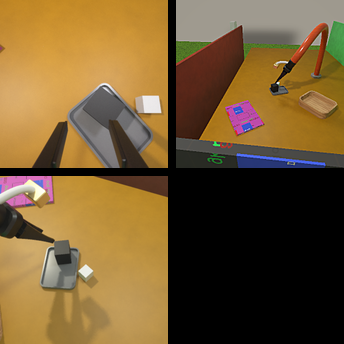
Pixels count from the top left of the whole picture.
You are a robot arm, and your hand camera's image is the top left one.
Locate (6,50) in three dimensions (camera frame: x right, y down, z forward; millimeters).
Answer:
(-156, -68, 236)

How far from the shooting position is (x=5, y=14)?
0.258m

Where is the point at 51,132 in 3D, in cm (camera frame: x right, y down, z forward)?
(-5.6, 8.3, 19.8)

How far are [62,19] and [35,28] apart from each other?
2.40 inches

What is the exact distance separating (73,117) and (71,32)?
0.176 meters

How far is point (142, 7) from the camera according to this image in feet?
0.868

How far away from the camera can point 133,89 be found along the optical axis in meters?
0.216

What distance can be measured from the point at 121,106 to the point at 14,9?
0.306 m

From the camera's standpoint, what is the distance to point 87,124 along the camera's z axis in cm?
19.7

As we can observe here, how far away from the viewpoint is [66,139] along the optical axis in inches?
7.65

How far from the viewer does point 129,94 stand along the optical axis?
21.3cm

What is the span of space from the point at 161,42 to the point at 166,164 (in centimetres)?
23.4

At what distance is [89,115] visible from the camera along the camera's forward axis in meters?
0.201

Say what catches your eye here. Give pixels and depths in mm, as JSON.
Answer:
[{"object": "block", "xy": [148, 104], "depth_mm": 181}, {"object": "tray", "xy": [102, 134], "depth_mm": 193}]

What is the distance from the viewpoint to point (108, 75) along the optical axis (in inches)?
8.77
